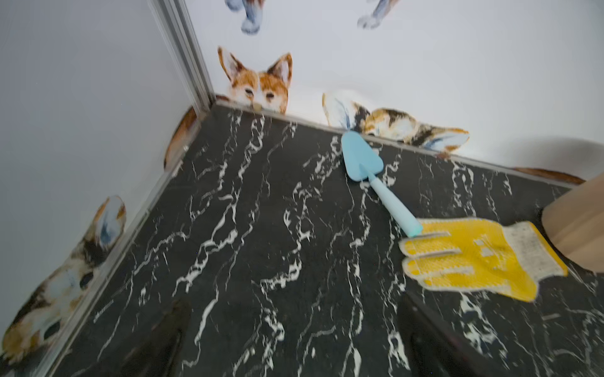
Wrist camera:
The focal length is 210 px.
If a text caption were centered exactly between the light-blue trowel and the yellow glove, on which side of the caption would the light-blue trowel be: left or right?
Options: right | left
left

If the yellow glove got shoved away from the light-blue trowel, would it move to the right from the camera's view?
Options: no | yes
yes

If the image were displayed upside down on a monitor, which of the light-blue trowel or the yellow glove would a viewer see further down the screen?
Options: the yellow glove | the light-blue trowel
the light-blue trowel

